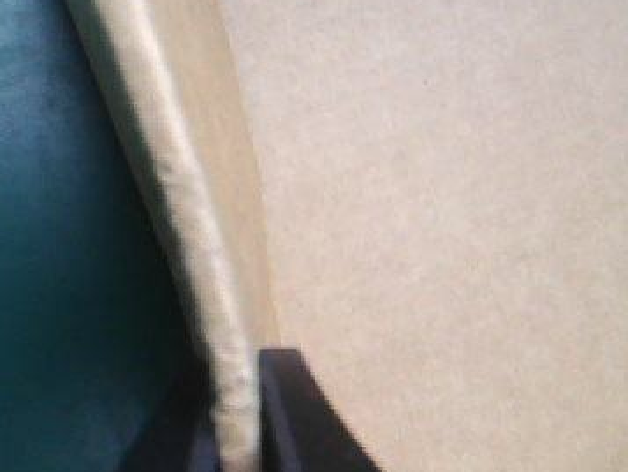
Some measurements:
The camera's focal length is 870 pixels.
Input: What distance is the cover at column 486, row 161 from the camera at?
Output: 8.3 inches.
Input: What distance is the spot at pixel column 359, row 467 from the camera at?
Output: 3.5 inches.
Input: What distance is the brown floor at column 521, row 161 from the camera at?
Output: 8.4 inches.
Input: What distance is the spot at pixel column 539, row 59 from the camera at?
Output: 8.3 inches.
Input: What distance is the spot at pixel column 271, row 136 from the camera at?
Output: 7.7 inches.
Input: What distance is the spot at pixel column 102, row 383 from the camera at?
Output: 7.6 inches.
